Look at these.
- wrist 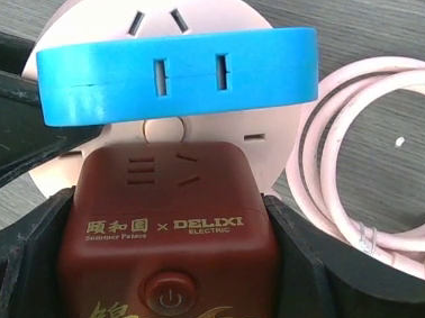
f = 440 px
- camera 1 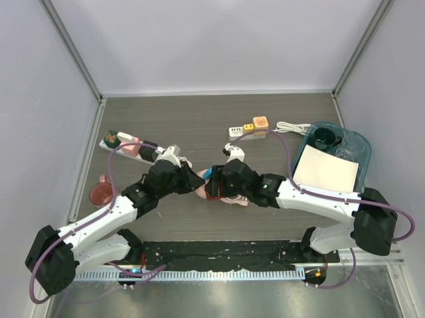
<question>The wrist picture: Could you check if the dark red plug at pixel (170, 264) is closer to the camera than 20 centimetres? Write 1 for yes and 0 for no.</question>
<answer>1</answer>
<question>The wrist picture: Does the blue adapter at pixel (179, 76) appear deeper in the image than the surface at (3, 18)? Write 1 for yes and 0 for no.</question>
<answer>0</answer>
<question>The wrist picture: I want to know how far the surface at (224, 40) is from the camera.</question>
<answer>about 11 centimetres</answer>
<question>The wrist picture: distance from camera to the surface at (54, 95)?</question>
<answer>about 11 centimetres</answer>
